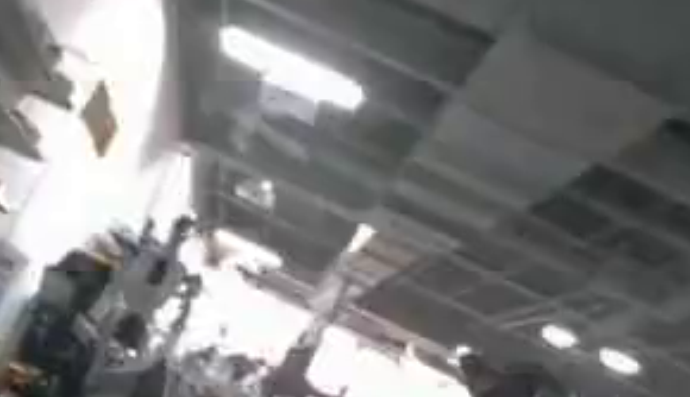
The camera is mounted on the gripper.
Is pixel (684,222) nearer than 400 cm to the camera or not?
No
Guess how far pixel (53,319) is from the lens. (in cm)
Approximately 593.3 cm
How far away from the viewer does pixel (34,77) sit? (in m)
Approximately 3.858 m
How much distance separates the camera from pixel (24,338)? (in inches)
Approximately 234.2 in
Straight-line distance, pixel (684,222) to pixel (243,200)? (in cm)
Approximately 492.3 cm
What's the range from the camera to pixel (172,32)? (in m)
Approximately 6.784 m
